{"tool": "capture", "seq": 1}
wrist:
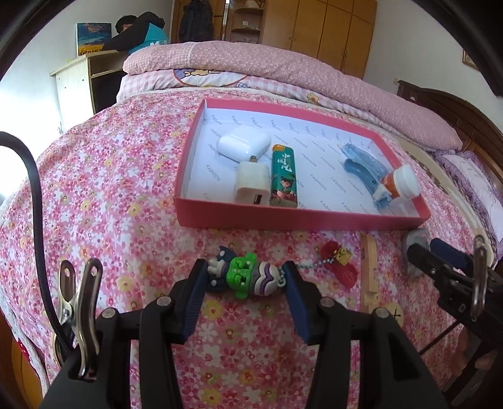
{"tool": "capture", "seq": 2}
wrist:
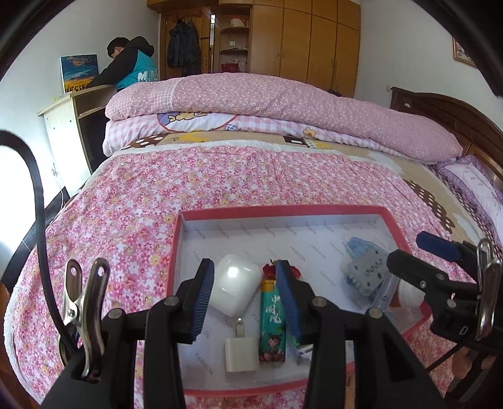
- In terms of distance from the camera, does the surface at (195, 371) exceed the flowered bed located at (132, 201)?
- no
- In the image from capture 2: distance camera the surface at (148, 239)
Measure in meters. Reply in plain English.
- The range from the camera to the surface at (148, 239) is 0.202 metres.
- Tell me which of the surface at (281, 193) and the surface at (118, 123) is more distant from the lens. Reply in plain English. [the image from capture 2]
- Ranking the surface at (281, 193) and the surface at (118, 123) by depth, the farther comes out as the surface at (118, 123).
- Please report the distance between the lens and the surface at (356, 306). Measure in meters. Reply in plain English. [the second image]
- From the lens, the surface at (356, 306) is about 0.164 metres away.
